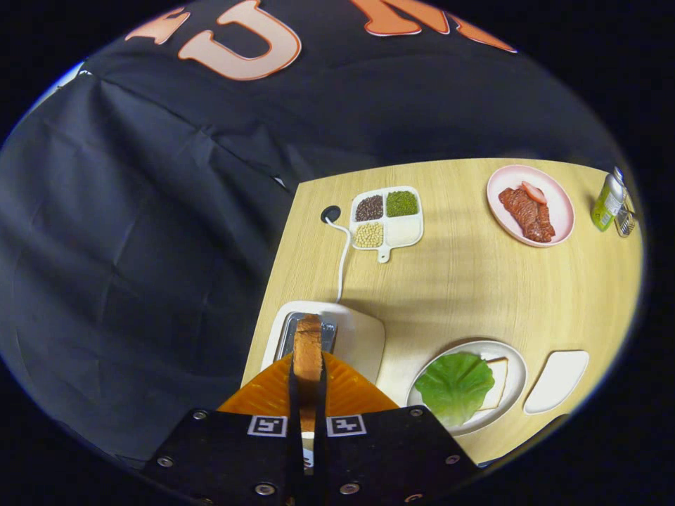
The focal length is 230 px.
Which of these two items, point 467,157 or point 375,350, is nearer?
point 375,350

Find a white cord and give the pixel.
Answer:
(342, 260)

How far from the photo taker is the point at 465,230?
0.395 meters

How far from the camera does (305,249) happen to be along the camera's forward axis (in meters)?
0.554

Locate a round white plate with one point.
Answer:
(517,365)

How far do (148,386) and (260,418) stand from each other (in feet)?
2.611

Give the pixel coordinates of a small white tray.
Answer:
(556, 381)

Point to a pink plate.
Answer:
[562,210]

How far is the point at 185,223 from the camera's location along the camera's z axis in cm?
68.3

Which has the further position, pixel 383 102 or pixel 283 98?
pixel 283 98

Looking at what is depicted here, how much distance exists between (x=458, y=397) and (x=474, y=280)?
222 millimetres

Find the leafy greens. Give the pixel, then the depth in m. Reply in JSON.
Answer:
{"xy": [455, 385], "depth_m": 0.256}

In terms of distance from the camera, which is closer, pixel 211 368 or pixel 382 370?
pixel 382 370

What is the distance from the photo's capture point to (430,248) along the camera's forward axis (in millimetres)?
413

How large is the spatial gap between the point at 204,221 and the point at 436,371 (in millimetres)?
877

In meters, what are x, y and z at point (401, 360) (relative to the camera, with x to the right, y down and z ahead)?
(0.114, 0.203, 0.340)

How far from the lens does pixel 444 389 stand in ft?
0.851

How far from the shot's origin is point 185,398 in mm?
515

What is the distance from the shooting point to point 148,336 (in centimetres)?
49.1

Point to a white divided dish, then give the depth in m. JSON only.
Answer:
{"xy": [411, 231], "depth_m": 0.432}

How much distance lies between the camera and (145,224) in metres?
0.551

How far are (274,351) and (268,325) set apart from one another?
235 mm

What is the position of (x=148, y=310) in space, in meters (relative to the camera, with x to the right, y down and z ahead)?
(-0.580, 0.203, 0.514)
